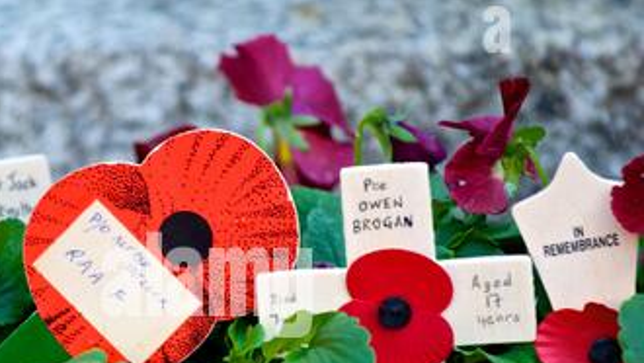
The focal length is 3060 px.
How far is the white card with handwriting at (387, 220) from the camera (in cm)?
113.1
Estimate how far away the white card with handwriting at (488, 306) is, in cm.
113.1
